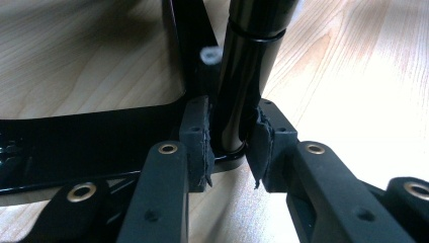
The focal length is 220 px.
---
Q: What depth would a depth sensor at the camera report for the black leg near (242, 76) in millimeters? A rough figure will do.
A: ~70 millimeters.
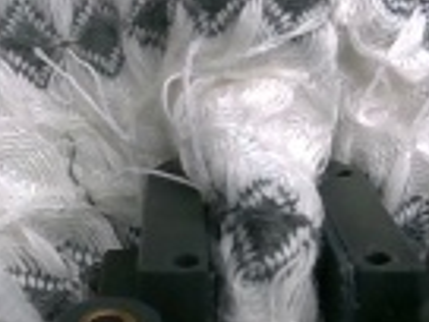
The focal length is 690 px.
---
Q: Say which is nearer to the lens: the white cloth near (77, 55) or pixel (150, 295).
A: Pixel (150, 295).
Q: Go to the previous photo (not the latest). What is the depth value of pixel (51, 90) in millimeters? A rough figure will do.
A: ~137 millimeters.
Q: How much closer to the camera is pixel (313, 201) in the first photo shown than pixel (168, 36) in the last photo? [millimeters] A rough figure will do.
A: 48 millimeters.
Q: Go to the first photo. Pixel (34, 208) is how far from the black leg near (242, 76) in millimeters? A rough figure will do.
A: ~99 millimeters.
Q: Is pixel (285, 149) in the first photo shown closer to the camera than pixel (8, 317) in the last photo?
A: Yes.
